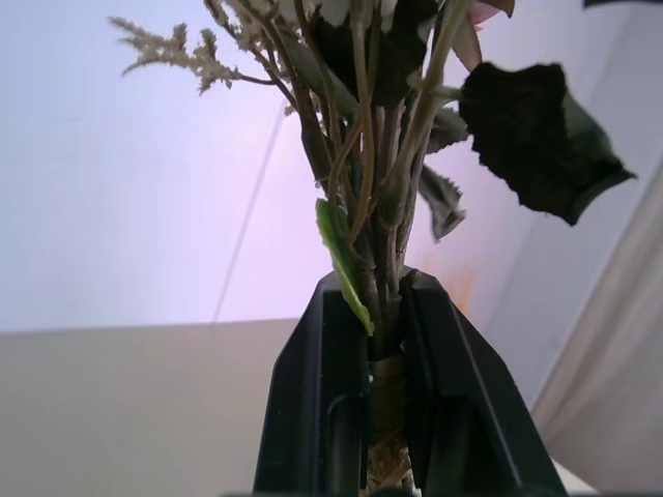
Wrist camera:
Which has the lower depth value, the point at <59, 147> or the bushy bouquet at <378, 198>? Should be the bushy bouquet at <378, 198>.
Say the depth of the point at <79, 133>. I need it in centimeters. The point at <79, 133> sits about 48.2 centimeters away.
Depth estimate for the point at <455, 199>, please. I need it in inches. It's roughly 4.0 inches from the lens.
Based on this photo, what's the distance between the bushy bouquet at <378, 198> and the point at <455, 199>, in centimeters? Straight line: 3.9 centimeters.
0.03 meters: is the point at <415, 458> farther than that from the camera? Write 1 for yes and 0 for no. 1
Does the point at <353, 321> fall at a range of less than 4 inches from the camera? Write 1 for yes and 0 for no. 1
